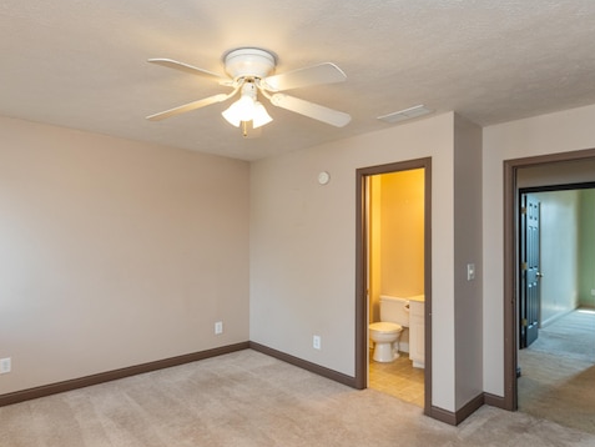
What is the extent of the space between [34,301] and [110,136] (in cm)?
167

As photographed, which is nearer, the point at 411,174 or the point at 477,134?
the point at 477,134

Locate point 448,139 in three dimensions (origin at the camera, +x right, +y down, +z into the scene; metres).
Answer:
(1.16, -0.65, 3.13)

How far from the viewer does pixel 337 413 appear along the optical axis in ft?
10.3

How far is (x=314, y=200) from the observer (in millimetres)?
4174

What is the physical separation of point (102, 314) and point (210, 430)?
1659mm

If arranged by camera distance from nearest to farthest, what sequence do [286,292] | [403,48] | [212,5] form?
[212,5], [403,48], [286,292]

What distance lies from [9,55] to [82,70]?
36 cm

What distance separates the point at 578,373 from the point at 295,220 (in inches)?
132

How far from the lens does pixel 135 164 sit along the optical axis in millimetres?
3905

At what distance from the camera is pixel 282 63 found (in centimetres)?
219

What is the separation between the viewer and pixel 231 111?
6.68 feet

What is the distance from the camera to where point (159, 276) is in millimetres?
4081

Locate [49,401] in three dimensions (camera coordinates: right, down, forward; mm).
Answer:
(-2141, 1533, 3172)

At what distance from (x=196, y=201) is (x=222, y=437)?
2.56 meters

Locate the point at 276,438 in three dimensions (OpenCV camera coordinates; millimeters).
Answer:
(-153, 1525, 2714)

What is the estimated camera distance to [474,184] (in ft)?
11.1

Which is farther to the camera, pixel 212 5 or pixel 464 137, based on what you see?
pixel 464 137

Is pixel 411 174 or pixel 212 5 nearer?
pixel 212 5

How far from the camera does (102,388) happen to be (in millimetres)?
3482

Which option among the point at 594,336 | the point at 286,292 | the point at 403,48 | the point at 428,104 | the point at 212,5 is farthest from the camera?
the point at 594,336

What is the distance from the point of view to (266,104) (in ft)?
9.37

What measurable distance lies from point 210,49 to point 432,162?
1.98 metres
